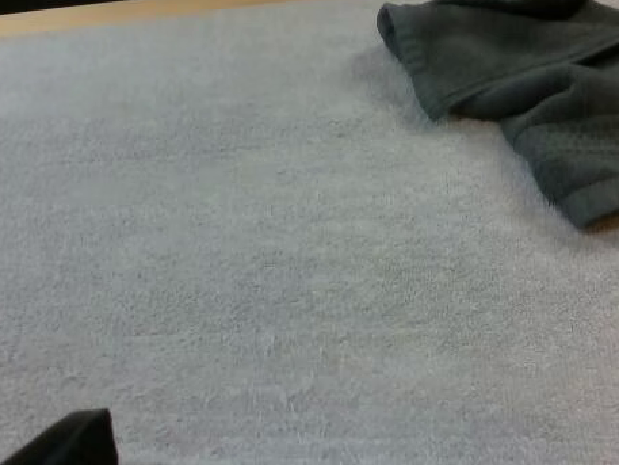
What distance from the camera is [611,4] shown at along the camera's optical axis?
23.56 inches

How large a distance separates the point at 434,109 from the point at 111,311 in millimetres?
239

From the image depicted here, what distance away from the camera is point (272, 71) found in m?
0.64

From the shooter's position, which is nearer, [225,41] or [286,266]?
[286,266]

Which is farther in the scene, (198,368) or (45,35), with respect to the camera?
(45,35)

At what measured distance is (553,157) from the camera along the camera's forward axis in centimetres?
45.6

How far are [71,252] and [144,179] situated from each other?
7.5 centimetres

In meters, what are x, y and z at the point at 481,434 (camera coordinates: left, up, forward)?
(-0.077, -0.091, 0.365)

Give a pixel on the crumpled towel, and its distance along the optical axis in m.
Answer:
[572,94], 0.467 m

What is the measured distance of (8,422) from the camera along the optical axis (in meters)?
0.44

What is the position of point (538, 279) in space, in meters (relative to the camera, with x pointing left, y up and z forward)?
(-0.119, -0.025, 0.424)

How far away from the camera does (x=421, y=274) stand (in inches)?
17.58

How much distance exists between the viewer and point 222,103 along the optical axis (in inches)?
24.42

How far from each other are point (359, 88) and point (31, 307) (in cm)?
26.7

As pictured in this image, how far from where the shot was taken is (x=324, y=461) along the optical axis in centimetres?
37.3

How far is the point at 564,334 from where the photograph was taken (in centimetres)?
39.5

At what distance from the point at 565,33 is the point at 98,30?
41.8 cm

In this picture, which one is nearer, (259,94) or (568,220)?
(568,220)
